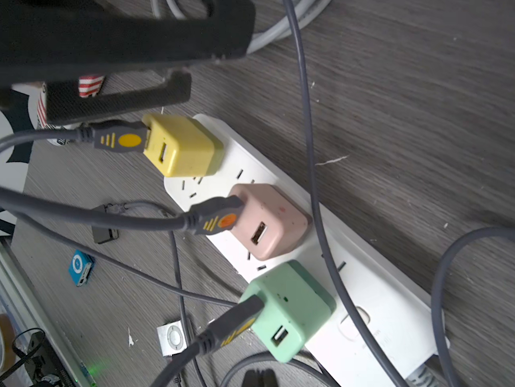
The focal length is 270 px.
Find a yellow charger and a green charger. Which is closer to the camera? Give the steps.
Yellow charger: at (185, 150), depth ≈ 17.1 cm
Green charger: at (299, 305), depth ≈ 14.0 cm
Depths: 14.0 < 17.1
Answer: green charger
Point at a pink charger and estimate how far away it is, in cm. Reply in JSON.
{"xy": [270, 227], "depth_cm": 14.0}
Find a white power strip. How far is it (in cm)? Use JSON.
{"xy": [390, 299], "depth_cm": 15.4}
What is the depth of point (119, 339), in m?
0.328
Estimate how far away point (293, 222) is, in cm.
14.5
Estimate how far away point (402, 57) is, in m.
0.173
